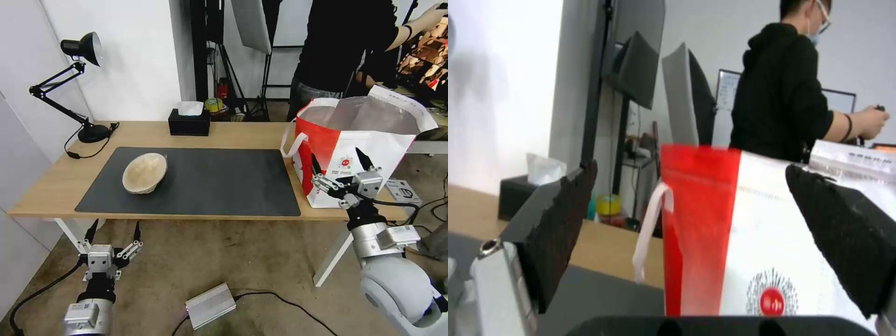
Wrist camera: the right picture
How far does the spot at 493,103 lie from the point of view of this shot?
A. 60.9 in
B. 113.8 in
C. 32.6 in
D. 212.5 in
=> C
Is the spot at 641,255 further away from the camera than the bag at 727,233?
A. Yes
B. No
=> A
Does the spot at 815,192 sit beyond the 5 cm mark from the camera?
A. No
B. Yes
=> B
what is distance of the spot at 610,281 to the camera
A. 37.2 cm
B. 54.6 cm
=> B
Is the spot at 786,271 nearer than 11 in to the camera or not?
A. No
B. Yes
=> B
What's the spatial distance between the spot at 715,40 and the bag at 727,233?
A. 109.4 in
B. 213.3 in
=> A
